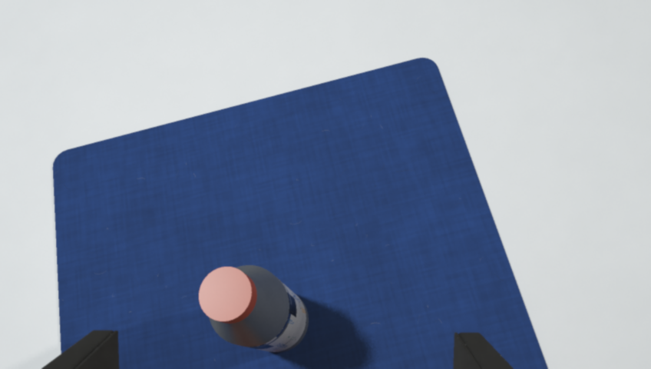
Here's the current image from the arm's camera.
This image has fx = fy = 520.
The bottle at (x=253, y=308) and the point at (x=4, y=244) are 32 cm apart.
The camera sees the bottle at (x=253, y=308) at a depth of 30 cm.
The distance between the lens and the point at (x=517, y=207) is 45 cm.
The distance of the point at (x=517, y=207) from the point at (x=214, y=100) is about 30 cm.
